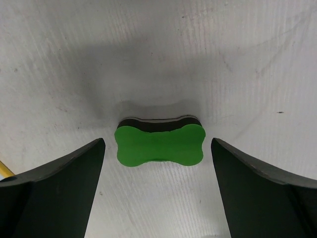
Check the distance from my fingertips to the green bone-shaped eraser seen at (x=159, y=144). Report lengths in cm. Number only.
0.3

